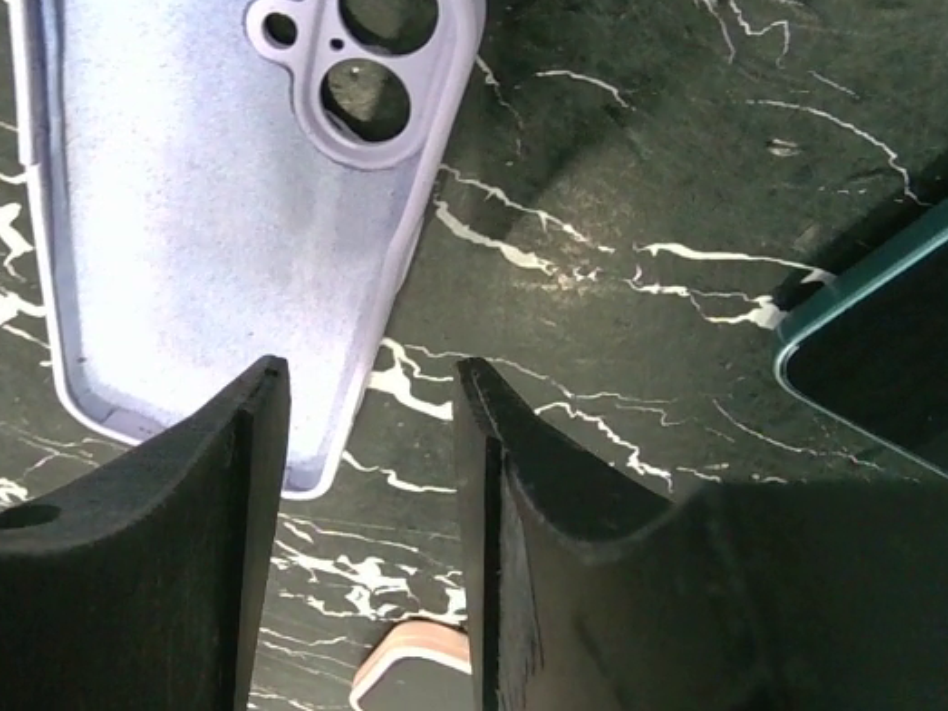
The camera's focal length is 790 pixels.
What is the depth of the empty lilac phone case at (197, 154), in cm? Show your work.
Physical span ≈ 7.7 cm
Edges: (17, 99), (422, 224)
Span in the image = √((422 − 17)² + (224 − 99)²) = 424 px
Distance from the camera = focal length × physical span ÷ span in the image = 790 × 7.7 ÷ 424 = 14.3 cm
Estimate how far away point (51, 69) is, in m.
0.14
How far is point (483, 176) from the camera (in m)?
0.15
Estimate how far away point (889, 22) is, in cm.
11.4
